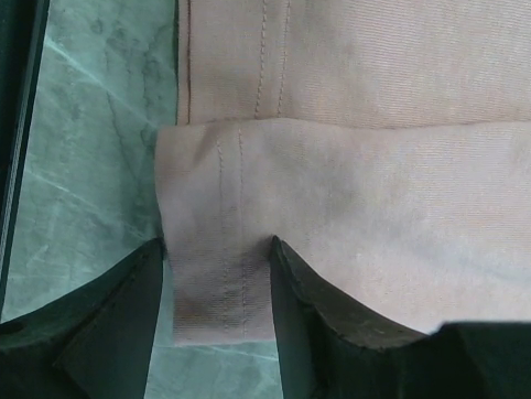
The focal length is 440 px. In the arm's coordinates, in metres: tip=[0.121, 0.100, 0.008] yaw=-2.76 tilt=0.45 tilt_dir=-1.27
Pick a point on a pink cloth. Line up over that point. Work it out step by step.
Pink cloth: pixel (427, 34)
Where the gripper would land: (214, 248)
Gap right in the picture ≈ 0.063 m
Gap up in the picture ≈ 0.068 m
Picture right, in the arm's axes = (cos(yaw), sin(yaw)) = (cos(-2.76), sin(-2.76)) = (-0.928, -0.372)
Picture up, in the arm's axes = (-sin(yaw), cos(yaw)) = (0.372, -0.928)
Move = gap right · picture right + gap up · picture up = 0.063 · (-0.928, -0.372) + 0.068 · (0.372, -0.928) = (-0.033, -0.087) m
Goal = tip + move = (0.121, 0.100) + (-0.033, -0.087) = (0.088, 0.013) m
Distance to move = √((-0.033)² + (-0.087)²) = 0.093 m
Lined up before the move (within 0.02 m)? 0.093 ≥ 0.02, so no
